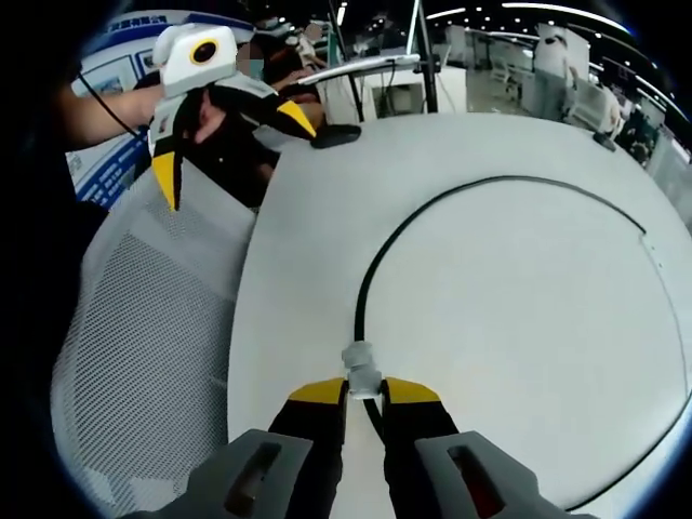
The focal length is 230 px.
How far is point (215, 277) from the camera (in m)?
0.236
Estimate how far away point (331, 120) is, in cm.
144.5
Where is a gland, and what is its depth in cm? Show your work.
Location: (361, 369)
Edge pixels: (347, 374), (375, 367)
Size in pixels = sqrt((375 - 347)^2 + (374 - 367)^2) = 29 px
True size ≈ 1.5 cm
Distance from the camera = focal length * true size / size in pixels = 230 * 1.5 / 29 = 11.9 cm
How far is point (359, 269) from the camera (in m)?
0.208
